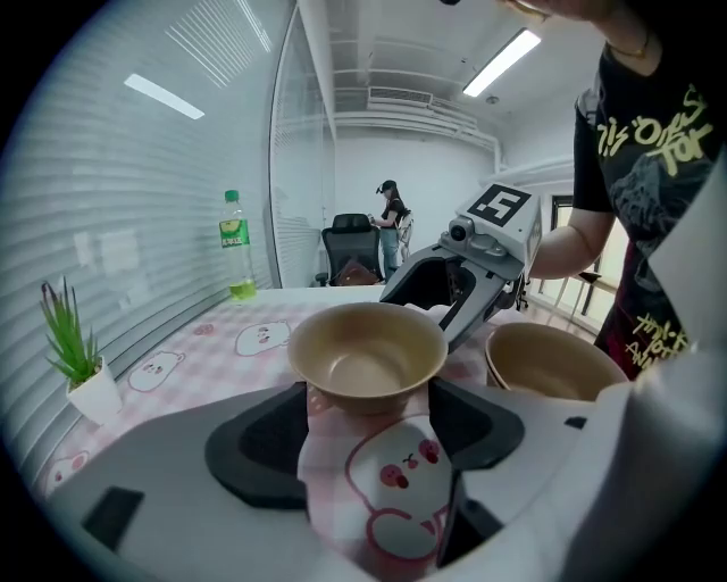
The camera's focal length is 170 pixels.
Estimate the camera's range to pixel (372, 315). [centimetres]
The depth is 16.9 cm.
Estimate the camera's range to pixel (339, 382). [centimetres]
The depth is 13.7 cm.
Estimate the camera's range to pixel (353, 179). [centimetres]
The depth is 254.9 cm.
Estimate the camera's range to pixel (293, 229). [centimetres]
The depth is 83.3 cm.
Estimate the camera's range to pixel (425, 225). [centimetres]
The depth is 289.9 cm.
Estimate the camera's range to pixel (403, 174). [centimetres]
The depth is 259.3 cm.
